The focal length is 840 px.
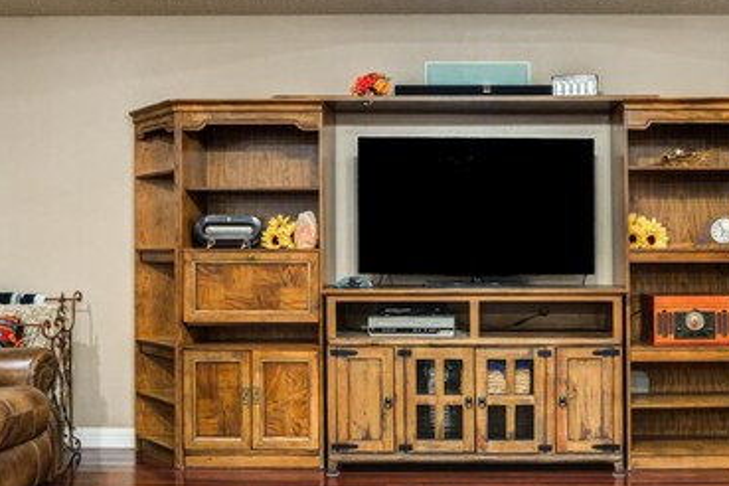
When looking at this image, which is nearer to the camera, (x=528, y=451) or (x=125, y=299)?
(x=528, y=451)

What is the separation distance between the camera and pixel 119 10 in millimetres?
5010

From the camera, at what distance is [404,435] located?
14.6 ft

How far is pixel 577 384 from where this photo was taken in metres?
4.36

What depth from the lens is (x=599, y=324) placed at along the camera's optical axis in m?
4.75

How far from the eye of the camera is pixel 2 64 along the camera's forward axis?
5.22m

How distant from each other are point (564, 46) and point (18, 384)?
341 cm

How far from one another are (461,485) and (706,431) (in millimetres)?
1601

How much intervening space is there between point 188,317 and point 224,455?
2.51ft

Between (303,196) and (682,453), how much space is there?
2.55 metres

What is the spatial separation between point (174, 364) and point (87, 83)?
1.76m

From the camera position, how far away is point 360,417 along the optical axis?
447 centimetres

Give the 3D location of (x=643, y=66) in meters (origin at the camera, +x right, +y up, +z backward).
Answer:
(1.64, 1.04, -4.85)

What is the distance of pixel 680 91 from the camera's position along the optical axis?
15.8ft

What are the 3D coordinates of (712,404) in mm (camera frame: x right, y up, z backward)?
(1844, -856, -4347)

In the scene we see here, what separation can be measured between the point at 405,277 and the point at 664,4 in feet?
7.03

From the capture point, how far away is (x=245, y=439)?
459 cm

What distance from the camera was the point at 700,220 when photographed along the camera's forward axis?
4.76 metres

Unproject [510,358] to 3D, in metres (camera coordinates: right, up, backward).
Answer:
(0.77, -0.61, -4.40)
